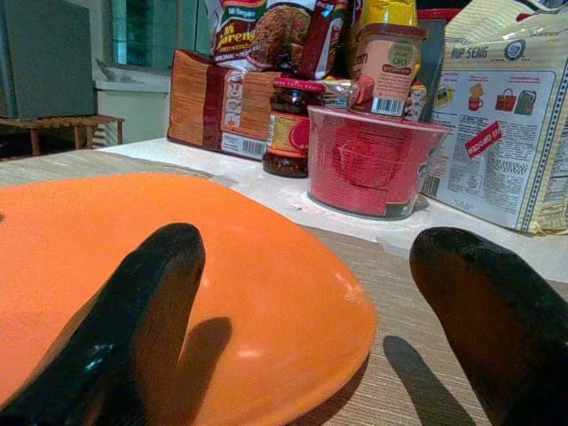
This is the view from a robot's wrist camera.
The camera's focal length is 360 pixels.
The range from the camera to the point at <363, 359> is 11.3 cm.
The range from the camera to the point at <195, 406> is 9.4 cm.
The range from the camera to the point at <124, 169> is 34.8 cm.
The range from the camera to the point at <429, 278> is 9.4 cm.
